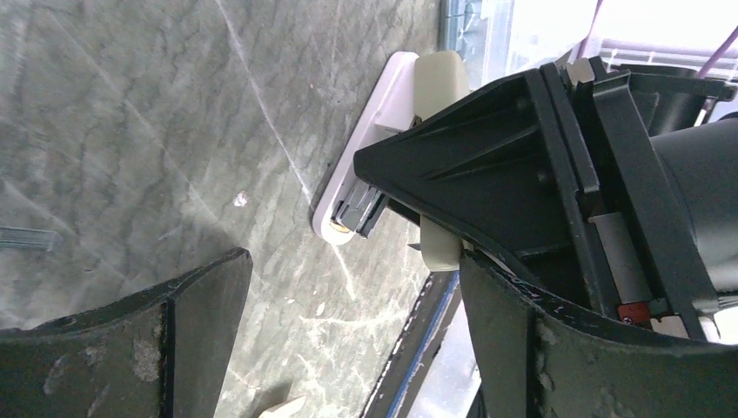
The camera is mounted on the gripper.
- depth to the stapler @ x=370, y=122: 0.189 meters
- the point at x=392, y=85 distance from lens: 0.191 meters
- the point at x=229, y=182 z distance from camera: 0.141 meters
- the point at x=97, y=383 or the point at x=166, y=104 in front: the point at x=97, y=383
- range to the point at x=321, y=161: 0.178 meters
- distance from camera to the point at x=338, y=353: 0.251 meters
- the point at x=153, y=230 camera range: 0.123 meters
